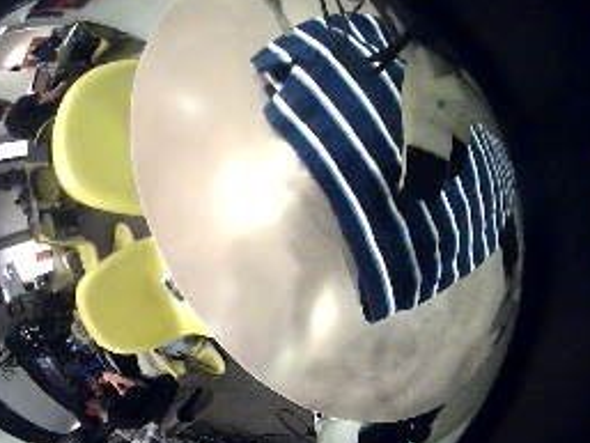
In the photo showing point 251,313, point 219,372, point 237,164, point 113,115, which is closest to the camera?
point 237,164

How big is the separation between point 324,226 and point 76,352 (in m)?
1.80

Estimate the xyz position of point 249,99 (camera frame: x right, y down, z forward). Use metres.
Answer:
(-0.032, -0.115, 0.143)

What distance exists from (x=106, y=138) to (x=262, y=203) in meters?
0.40

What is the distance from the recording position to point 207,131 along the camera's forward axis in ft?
0.49

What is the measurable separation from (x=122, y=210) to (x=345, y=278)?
41.1 cm

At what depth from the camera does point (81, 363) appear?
282 mm

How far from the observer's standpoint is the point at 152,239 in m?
0.50

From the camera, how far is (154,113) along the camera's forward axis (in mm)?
152

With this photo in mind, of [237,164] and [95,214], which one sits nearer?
[237,164]

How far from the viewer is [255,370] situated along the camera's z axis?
18.7cm

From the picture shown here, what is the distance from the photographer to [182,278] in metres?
0.18

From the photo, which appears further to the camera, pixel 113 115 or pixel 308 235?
pixel 113 115

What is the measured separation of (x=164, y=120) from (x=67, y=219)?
11.234 feet

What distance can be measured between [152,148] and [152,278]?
64.0 cm

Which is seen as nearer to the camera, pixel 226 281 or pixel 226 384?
pixel 226 281

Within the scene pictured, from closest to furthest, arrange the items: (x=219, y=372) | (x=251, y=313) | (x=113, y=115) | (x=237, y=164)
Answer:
(x=237, y=164) < (x=251, y=313) < (x=113, y=115) < (x=219, y=372)

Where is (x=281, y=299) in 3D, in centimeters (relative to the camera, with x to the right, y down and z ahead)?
(-1.0, 7.8, 16.7)

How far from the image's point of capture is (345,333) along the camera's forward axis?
6.44 inches

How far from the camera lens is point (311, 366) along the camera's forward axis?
17.4cm

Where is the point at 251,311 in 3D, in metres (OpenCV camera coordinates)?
(-0.042, 0.100, 0.173)

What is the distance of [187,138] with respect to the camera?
0.15 meters

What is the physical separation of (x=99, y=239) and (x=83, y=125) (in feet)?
7.46
